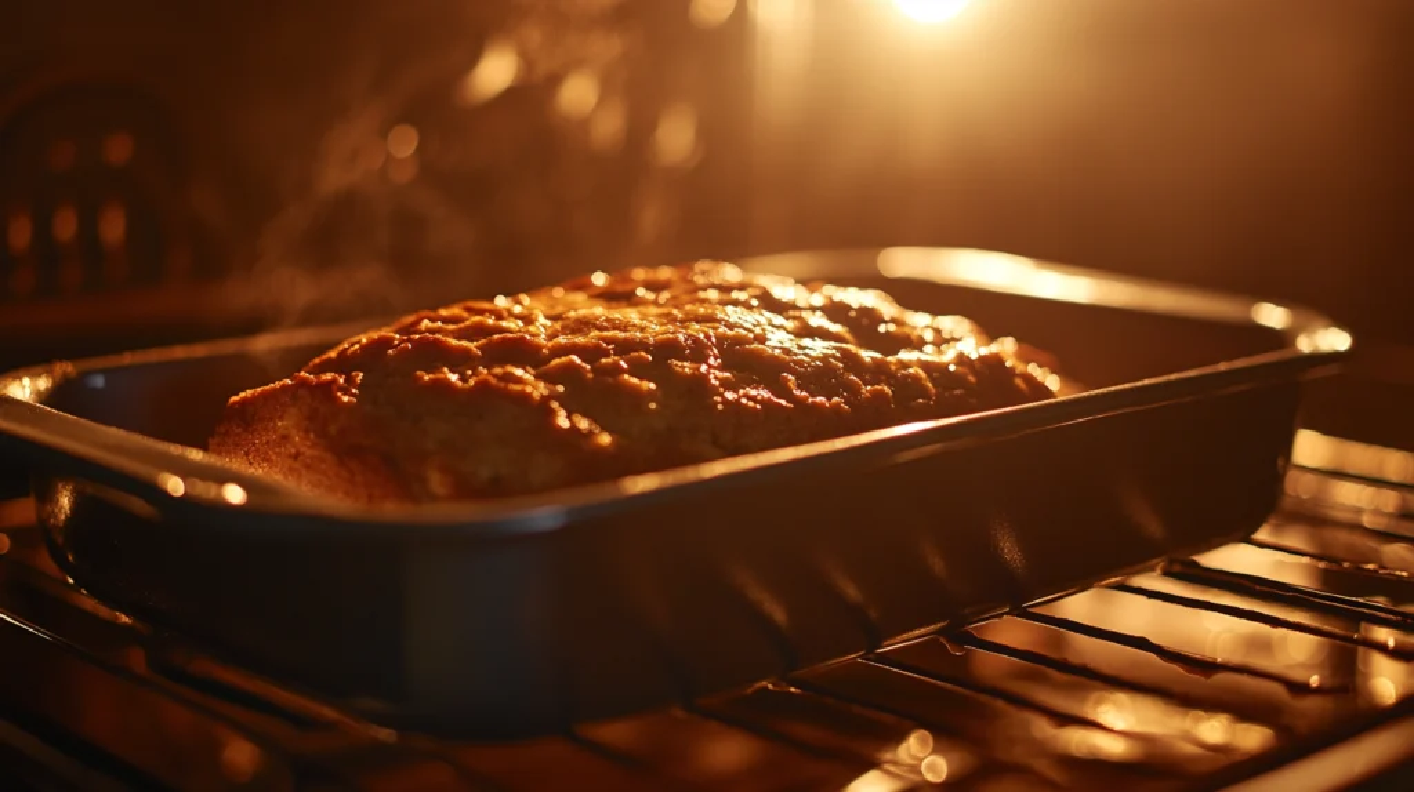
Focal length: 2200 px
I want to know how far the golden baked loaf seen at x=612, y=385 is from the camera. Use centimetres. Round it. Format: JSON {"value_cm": 52}
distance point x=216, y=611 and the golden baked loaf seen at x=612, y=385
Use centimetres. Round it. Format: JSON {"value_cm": 11}
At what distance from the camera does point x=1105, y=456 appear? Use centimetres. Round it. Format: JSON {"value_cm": 54}
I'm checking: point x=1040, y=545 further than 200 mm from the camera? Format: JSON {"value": true}
